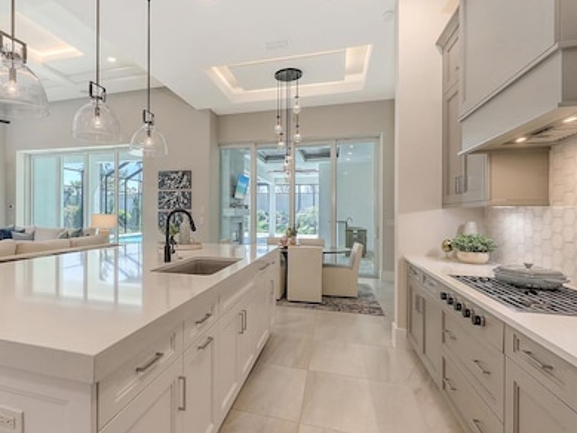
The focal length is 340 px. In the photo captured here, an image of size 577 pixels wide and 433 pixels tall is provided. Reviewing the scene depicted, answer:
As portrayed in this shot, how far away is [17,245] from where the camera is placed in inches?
107

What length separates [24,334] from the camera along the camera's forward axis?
2.36 feet

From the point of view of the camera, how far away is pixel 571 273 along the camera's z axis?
224cm

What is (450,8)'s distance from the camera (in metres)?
3.32

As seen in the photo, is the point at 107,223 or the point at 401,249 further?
the point at 107,223

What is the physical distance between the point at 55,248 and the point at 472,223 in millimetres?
3879

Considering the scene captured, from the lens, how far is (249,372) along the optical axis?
2.54 m

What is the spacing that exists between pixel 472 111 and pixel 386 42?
2.45m

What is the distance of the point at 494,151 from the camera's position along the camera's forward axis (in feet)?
8.30

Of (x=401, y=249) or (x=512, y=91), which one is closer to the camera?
(x=512, y=91)

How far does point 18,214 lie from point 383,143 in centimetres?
776

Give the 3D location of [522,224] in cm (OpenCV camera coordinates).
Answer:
(155, 6, 277)

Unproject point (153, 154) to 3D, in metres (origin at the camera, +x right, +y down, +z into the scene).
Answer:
(-1.27, -0.57, 2.96)

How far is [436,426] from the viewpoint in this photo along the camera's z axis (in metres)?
2.16

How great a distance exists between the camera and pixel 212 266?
2510mm

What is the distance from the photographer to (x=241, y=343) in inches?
83.3

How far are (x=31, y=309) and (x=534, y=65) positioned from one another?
2.08m

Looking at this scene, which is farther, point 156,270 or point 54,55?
point 54,55

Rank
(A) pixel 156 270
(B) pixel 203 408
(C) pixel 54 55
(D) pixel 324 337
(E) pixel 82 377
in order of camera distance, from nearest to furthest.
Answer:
(E) pixel 82 377, (B) pixel 203 408, (A) pixel 156 270, (D) pixel 324 337, (C) pixel 54 55

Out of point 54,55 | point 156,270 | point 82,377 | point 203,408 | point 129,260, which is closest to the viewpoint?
point 82,377

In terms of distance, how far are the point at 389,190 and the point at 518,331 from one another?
521 centimetres

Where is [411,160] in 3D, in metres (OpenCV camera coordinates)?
(1.01, -0.49, 3.32)

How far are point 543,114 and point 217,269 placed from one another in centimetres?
191
